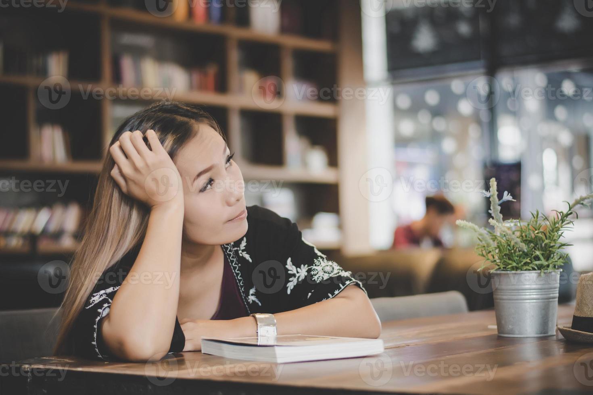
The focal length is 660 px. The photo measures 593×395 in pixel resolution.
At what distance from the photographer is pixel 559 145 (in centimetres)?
582

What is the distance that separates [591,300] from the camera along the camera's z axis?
47.0 inches

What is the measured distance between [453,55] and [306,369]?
5.40 metres

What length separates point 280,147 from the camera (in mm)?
5461

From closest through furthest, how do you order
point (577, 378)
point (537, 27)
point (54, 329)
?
point (577, 378)
point (54, 329)
point (537, 27)

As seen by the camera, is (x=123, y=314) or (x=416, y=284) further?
(x=416, y=284)

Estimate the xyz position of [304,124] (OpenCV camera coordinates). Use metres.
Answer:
(0.07, -0.66, 6.00)

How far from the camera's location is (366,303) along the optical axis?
1459mm

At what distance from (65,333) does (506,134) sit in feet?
16.8

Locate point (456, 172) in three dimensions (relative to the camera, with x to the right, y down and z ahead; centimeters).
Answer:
(159, -25, 657)

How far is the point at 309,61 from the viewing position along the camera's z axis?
19.7 ft

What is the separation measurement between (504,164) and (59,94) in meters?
3.01

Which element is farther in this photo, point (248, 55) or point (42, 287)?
point (248, 55)

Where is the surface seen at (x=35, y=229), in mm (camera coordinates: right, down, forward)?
(-1701, 209, 4332)

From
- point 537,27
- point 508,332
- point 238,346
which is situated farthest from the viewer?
point 537,27

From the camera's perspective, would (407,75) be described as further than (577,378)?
Yes

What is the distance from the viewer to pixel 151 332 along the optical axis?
1122 mm

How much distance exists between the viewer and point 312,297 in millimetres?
1501

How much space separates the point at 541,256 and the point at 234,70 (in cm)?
408

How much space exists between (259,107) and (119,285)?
13.4 ft

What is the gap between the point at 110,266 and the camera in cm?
132

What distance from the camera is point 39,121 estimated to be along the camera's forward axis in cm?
454

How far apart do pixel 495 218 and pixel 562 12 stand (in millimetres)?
4777
